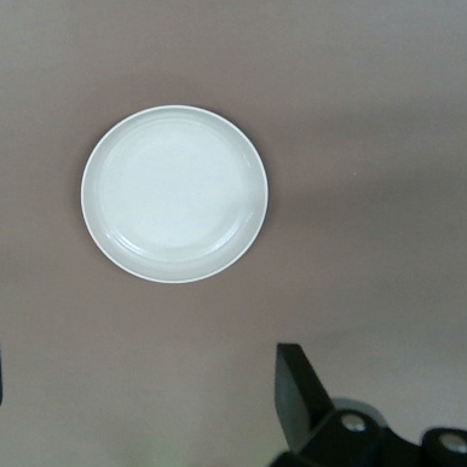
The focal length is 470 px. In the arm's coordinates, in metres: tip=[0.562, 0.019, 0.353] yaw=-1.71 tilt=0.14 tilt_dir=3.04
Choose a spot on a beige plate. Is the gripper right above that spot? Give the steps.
Beige plate: pixel (174, 194)
Where the gripper would land: (158, 156)
Offset right in the image ≈ 0.018 m
Offset up in the image ≈ -0.043 m
Image right, in the arm's axes = (cos(yaw), sin(yaw)) = (cos(-1.71), sin(-1.71)) = (-0.139, -0.990)
Image up, in the arm's axes = (-sin(yaw), cos(yaw)) = (0.990, -0.139)
Move = offset right × image right + offset up × image up = 0.018 × (-0.139, -0.990) + (-0.043) × (0.990, -0.139) = (-0.045, -0.012) m
New position = tip + move = (0.562, 0.019) + (-0.045, -0.012) = (0.517, 0.007) m
Length of the move = √((-0.045)² + (-0.012)²) = 0.047 m
Lined up (within 0.02 m)? 0.047 ≥ 0.02, so no
